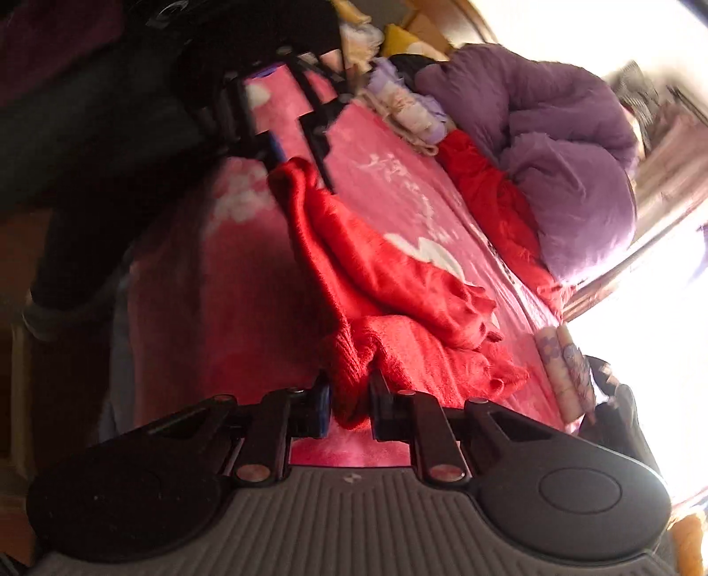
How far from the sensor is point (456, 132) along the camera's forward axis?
796 mm

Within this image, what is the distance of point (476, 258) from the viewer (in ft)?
1.91

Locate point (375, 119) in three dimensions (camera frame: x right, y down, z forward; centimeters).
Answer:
(5.3, -37.8, 62.3)

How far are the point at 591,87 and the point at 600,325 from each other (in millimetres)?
2762

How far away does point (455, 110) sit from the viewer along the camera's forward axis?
808 mm

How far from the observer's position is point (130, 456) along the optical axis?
0.174 feet

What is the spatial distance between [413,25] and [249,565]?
1.55 metres

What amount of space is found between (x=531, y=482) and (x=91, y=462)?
0.295ft

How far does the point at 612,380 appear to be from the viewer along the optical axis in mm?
836

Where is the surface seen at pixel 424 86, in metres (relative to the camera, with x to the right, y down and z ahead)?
(0.230, -0.660, 0.853)

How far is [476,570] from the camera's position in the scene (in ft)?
0.11

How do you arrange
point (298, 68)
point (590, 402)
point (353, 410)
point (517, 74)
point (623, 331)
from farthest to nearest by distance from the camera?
point (623, 331) > point (517, 74) > point (590, 402) > point (298, 68) > point (353, 410)

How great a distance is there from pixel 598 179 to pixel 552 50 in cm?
124.0

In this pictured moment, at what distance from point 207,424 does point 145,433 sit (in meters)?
0.02

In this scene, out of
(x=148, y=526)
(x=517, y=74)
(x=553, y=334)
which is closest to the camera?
(x=148, y=526)

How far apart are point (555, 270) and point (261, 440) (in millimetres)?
952

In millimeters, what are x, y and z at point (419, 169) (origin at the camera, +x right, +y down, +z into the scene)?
(140, -261, 619)

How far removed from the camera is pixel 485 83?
0.76 m

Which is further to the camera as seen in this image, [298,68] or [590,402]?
[590,402]

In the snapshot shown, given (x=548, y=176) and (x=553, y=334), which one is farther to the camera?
(x=548, y=176)

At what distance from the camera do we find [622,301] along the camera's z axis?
2350 millimetres

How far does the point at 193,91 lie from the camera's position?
0.18m
